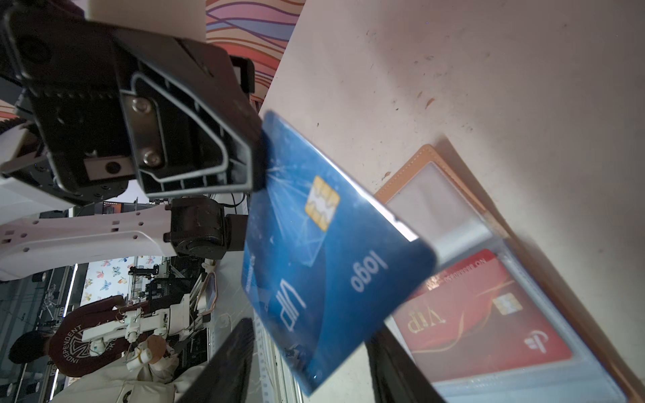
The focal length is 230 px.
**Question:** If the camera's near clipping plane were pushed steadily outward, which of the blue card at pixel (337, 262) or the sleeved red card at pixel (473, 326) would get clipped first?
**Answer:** the blue card

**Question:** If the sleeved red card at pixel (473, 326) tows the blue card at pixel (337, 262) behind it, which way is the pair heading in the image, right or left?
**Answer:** right

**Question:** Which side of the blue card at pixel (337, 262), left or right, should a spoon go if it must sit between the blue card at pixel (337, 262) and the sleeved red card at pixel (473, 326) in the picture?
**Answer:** right

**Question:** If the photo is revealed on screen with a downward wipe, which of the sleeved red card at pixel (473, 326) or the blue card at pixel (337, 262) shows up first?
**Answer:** the blue card

